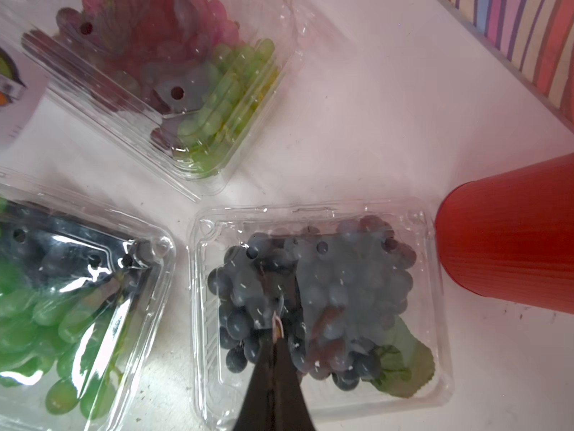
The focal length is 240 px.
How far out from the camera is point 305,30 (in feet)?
0.833

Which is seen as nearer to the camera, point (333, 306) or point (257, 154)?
point (333, 306)

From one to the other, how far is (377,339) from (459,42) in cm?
31.0

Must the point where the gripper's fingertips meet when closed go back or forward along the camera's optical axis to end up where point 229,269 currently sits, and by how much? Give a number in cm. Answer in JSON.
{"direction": "forward", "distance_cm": 6.1}

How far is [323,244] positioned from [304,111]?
5.49 inches

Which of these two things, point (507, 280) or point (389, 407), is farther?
point (389, 407)

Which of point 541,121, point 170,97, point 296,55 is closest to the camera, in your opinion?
point 170,97

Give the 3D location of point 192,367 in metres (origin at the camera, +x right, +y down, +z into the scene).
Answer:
(-0.082, 0.122, 0.205)

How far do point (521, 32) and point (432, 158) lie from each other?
17.8 cm

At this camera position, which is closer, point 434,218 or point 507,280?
point 507,280

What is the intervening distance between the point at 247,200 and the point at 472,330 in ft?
0.803

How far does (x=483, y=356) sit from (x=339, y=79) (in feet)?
0.950

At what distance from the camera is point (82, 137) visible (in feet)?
0.689

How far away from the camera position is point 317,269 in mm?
162

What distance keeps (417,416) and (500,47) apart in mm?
393

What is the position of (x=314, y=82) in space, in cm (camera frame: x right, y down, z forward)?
(2.8, -12.7, 24.8)

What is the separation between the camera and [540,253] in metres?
0.160

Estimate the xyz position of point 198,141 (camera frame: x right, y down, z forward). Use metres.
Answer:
(-0.068, -0.053, 0.182)

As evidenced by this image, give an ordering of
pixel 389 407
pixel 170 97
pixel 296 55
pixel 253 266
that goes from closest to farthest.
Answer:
pixel 253 266, pixel 170 97, pixel 389 407, pixel 296 55

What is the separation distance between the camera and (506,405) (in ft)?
0.774

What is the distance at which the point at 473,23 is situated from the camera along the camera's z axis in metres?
0.307

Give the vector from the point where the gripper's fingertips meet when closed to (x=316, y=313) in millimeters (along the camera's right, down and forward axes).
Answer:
(23, 9, 63)

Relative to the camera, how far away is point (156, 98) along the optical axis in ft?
0.569

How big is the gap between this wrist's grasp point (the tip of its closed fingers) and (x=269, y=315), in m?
0.057

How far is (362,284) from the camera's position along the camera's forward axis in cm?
16.7

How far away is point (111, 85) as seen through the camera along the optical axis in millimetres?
168

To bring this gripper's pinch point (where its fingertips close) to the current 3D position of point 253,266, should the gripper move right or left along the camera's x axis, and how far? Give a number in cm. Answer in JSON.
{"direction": "left", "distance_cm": 1.8}
